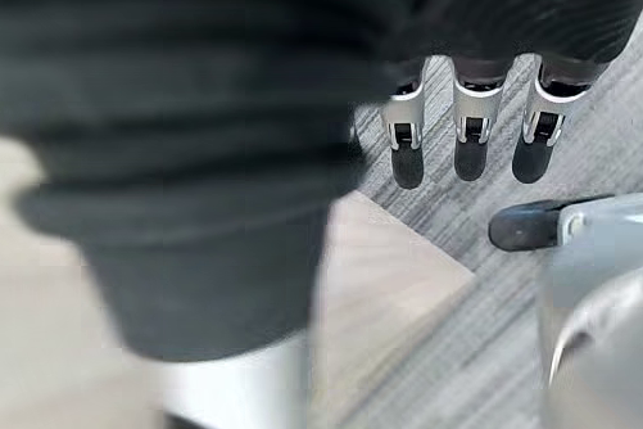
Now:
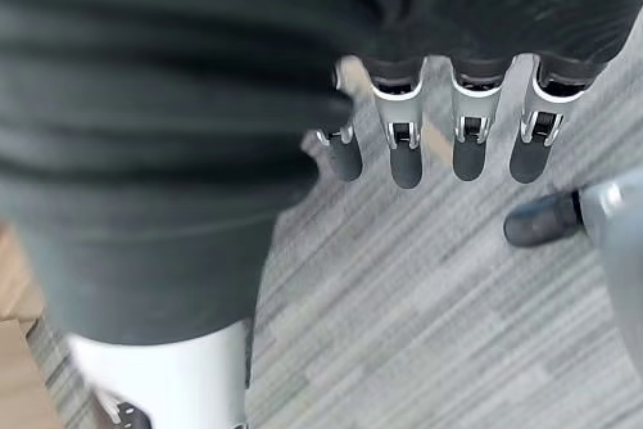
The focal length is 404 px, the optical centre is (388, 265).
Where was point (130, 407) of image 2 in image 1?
on the gripper
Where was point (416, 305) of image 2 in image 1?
[440, 409]
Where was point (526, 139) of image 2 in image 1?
on the gripper
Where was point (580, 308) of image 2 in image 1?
hidden
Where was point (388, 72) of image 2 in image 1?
on the gripper
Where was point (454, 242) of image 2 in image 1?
[474, 345]
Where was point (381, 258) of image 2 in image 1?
[400, 364]
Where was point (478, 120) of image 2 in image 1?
on the gripper
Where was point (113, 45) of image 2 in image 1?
on the gripper
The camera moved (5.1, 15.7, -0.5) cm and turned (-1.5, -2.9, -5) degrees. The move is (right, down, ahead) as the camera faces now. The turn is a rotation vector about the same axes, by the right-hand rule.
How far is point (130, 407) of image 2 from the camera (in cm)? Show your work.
Match in image 1: it moves with the camera, so can't triangulate
Depth by eye: about 6.8 cm
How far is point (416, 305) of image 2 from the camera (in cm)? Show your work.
Match in image 1: (440, 409)
Lens distortion: small
With the camera's turn undone = (440, 409) rotated by (1.5, 2.9, 5) degrees = (448, 403)
Disparity in y = 403 - 305 = 98 px
Pixels from centre = 403 - 265 = 138 px
Depth = (focal length * move down - pixels from centre * move ahead) / disparity = (404 * 15.7 - 138 * (-0.5)) / 98 = (6342.8 - (-69)) / 98 = 6411.8 / 98 = 65.4 cm
